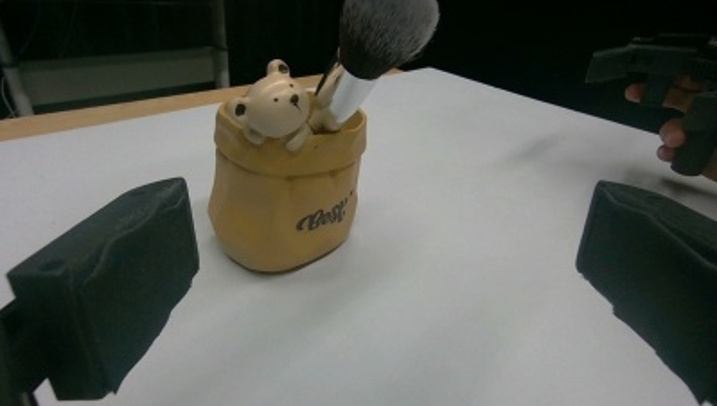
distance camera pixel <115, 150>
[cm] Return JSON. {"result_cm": 30.9}
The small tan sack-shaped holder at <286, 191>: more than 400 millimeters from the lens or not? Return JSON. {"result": false}
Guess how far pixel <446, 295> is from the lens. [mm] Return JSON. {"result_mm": 214}
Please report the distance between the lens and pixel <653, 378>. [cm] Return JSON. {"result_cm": 18.1}
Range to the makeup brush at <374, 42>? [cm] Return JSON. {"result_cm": 12.8}
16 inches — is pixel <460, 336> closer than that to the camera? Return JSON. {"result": true}
